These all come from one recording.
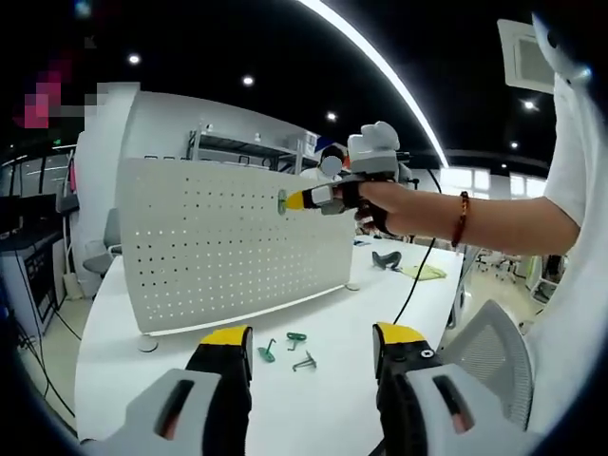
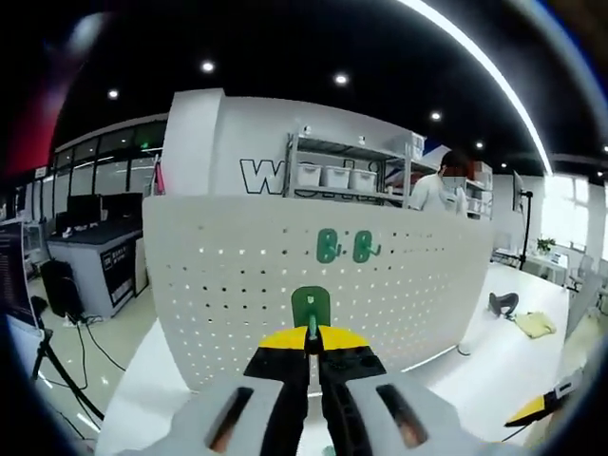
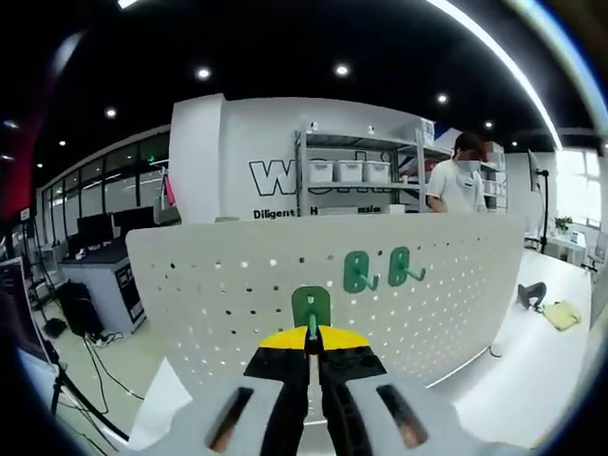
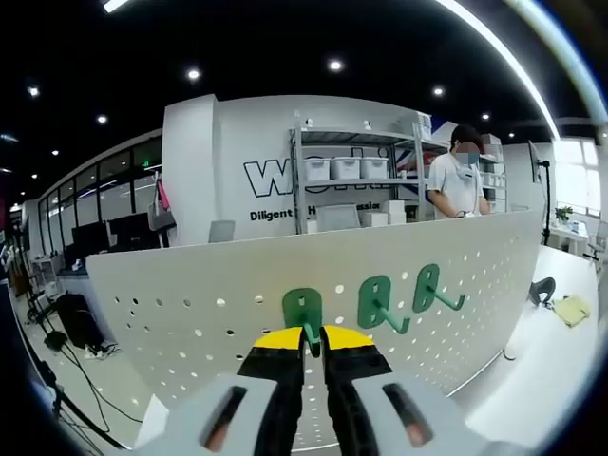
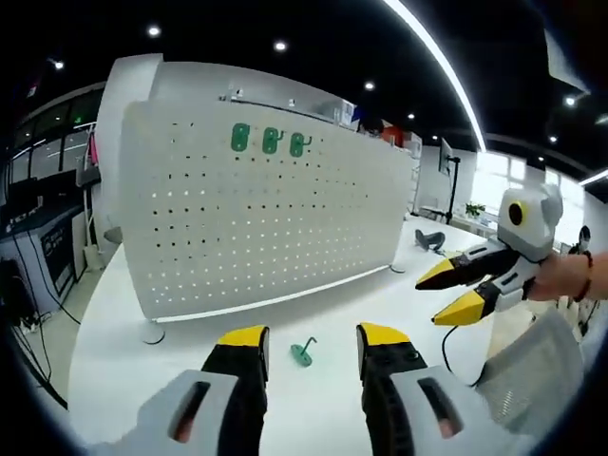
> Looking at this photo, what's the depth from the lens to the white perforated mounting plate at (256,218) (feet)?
1.1 feet
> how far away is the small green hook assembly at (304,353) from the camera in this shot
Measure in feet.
0.9 feet
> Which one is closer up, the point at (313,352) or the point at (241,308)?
the point at (313,352)
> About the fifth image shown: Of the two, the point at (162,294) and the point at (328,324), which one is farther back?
the point at (328,324)
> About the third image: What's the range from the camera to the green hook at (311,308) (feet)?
0.4 feet
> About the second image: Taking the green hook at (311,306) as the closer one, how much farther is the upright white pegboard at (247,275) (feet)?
0.4 feet
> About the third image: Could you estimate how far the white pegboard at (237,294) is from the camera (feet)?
0.6 feet
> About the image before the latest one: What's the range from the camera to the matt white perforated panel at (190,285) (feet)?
0.4 feet
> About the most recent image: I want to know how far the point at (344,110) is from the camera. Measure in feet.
8.5 feet
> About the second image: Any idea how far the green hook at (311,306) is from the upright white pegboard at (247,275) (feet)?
0.5 feet
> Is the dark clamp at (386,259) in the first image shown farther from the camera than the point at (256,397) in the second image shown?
yep
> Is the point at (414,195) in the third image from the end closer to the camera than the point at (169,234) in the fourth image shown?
nope
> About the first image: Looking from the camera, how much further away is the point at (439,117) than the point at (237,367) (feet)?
8.6 feet
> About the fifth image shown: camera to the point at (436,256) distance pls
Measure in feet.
2.6 feet
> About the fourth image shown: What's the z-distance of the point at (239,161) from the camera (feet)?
7.6 feet
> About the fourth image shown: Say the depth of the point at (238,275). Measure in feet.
0.4 feet
